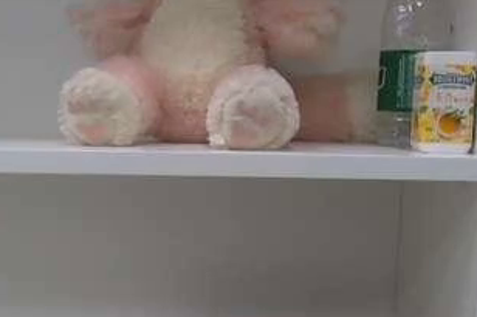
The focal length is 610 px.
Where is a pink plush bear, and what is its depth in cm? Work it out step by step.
Position in the image: (185, 74)
Edges: (110, 2), (335, 35)
Size in pixels = sqrt((335 - 110)^2 + (35 - 2)^2) = 227 px
Real size ≈ 21.3 cm
Depth = focal length * real size / size in pixels = 610 * 21.3 / 227 = 57.2 cm
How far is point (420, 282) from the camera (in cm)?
62.5
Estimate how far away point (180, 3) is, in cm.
55.5
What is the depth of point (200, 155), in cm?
45.7
